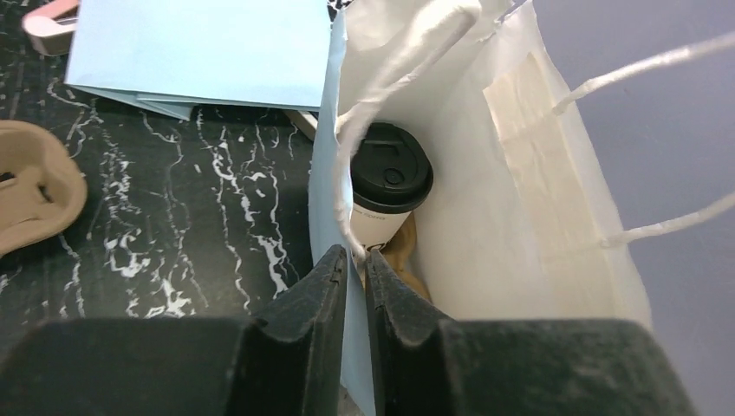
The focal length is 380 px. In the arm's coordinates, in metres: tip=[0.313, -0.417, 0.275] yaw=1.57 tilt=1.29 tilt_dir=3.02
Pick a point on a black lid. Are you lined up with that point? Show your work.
Black lid: pixel (391, 172)
Where the gripper would land if it went straight down: (258, 321)
Gap right in the picture ≈ 0.071 m
Gap up in the picture ≈ 0.104 m
Picture right, in the arm's axes = (cos(yaw), sin(yaw)) = (cos(1.57), sin(1.57)) = (0.001, 1.000)
Picture up, in the arm's axes = (-sin(yaw), cos(yaw)) = (-1.000, 0.001)
Move = gap right × picture right + gap up × picture up = 0.071 × (0.001, 1.000) + 0.104 × (-1.000, 0.001) = (-0.104, 0.071) m
New position = tip + move = (0.313, -0.417) + (-0.104, 0.071) = (0.209, -0.346) m
Distance to move = √((-0.104)² + 0.071²) = 0.126 m
Lined up (within 0.02 m)? 0.126 ≥ 0.02, so no
